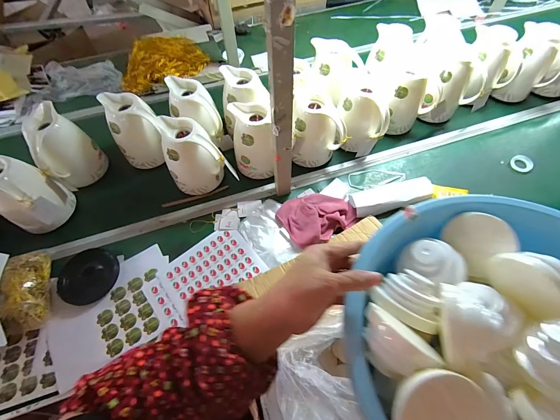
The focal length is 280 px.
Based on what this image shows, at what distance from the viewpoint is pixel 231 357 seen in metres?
0.277

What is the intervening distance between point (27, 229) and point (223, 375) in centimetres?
78.2

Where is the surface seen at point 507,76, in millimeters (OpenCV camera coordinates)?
(831, -486, 1032)

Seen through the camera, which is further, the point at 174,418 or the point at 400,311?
the point at 400,311

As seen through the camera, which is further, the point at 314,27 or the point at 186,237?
the point at 314,27

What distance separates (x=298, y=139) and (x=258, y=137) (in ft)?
0.404

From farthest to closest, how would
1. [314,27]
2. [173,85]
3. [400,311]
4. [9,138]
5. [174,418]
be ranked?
[314,27], [9,138], [173,85], [400,311], [174,418]

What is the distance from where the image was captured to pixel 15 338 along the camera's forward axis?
637 millimetres

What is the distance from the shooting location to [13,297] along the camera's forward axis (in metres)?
0.624

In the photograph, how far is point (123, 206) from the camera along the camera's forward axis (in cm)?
95.2

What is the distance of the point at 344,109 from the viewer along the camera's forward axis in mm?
874

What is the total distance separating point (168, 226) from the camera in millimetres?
822

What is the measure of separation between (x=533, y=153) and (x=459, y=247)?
0.959 meters

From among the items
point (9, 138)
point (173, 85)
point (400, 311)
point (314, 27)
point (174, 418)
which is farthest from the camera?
point (314, 27)

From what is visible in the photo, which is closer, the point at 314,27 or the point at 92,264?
the point at 92,264

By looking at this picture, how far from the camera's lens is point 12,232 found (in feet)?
2.572

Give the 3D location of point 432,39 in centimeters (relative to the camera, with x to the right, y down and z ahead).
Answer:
(54.4, -60.8, 101.1)

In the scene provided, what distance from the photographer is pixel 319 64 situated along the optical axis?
93.3 cm

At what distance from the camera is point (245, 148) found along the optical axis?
809mm

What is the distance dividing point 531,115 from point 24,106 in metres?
1.946

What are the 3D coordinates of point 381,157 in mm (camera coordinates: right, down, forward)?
(343, -179, 957)

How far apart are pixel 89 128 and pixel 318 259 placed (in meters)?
0.968

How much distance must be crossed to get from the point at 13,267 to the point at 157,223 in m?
0.326
